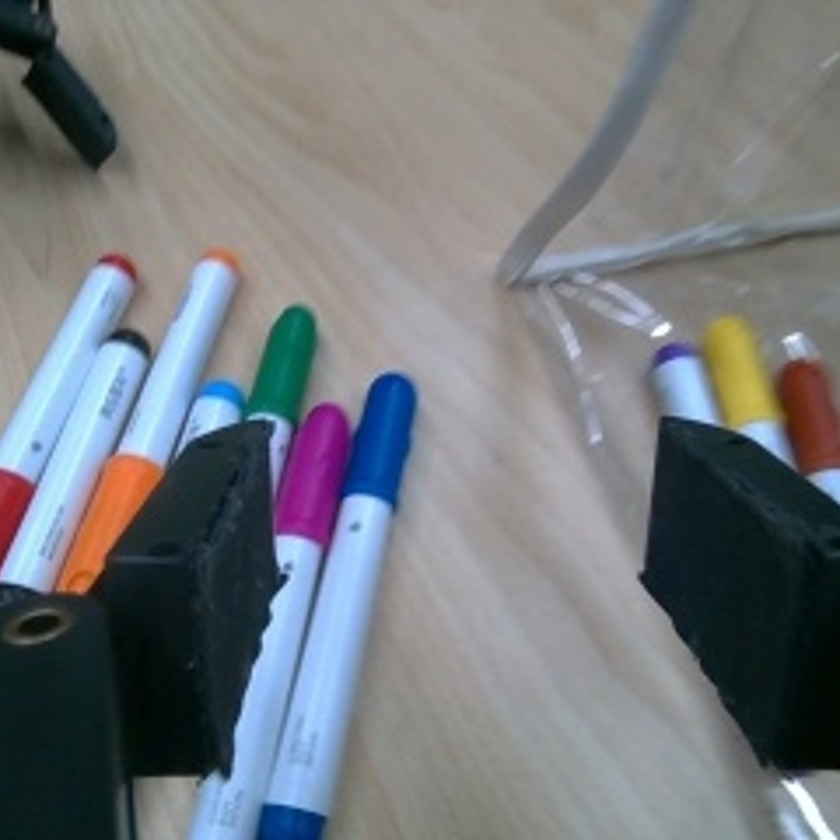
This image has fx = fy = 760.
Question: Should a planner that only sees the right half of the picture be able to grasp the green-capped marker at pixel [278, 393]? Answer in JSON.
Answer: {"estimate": "no"}

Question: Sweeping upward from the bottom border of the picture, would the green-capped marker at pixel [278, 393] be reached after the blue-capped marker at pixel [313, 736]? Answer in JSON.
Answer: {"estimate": "yes"}

